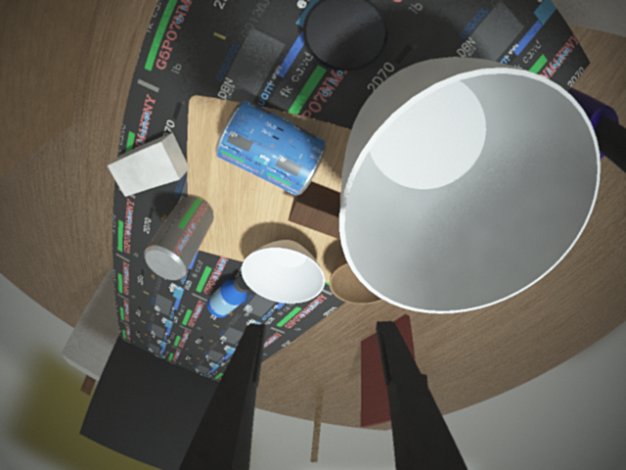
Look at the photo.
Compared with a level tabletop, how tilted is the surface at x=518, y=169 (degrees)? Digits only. 78
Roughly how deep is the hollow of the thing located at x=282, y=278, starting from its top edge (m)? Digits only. 0.052
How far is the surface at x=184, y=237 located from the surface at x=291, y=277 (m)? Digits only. 0.204
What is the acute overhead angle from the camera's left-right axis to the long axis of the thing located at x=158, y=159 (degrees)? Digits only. 14
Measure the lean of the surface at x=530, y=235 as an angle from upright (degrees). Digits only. 2
